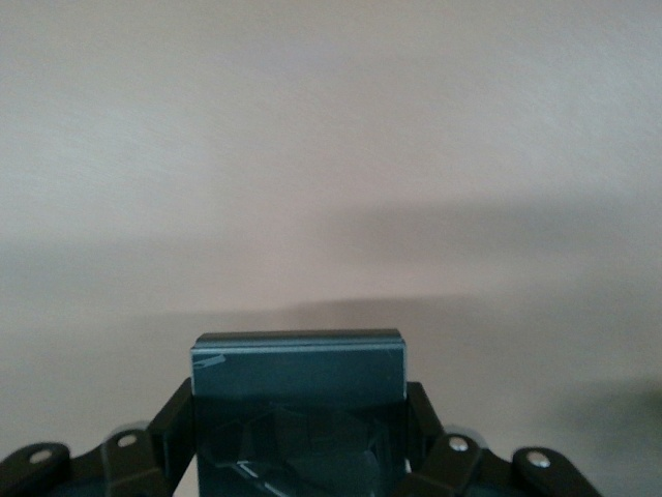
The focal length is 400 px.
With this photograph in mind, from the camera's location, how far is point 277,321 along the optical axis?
0.717ft

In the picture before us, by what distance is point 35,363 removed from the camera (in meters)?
0.223

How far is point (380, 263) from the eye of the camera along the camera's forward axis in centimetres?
21.3

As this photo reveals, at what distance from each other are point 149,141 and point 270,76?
70 millimetres

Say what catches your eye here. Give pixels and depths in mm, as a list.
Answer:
- phone (298, 388): 131 mm

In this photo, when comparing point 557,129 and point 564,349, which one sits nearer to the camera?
point 557,129

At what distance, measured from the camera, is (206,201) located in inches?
8.15

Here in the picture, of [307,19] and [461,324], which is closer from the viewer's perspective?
[307,19]

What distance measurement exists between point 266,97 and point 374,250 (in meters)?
0.094

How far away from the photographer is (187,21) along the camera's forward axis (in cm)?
19.2

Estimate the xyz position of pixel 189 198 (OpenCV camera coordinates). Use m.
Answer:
(-0.074, -0.027, 0.207)

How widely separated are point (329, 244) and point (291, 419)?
3.94 inches

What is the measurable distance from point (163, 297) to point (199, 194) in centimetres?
6.0

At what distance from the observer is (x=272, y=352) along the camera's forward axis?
130 millimetres

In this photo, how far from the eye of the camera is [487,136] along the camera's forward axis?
0.201 meters

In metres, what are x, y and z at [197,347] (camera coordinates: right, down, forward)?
(-0.045, 0.032, 0.132)

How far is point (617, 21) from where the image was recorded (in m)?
0.191
